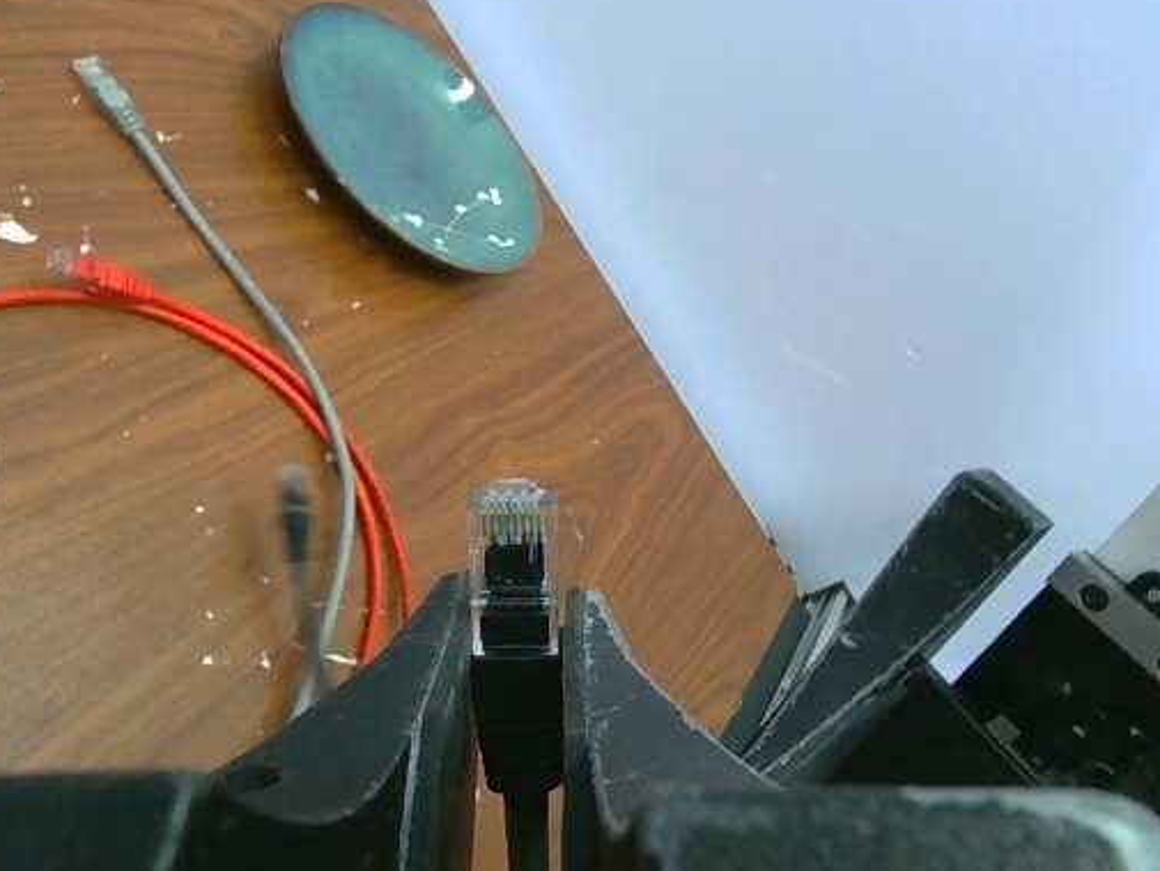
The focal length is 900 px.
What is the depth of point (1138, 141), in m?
0.613
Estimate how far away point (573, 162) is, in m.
0.814
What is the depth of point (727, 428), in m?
0.823
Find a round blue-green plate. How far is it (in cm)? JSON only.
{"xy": [407, 132], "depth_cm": 62.4}
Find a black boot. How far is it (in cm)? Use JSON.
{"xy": [517, 697], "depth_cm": 12.3}
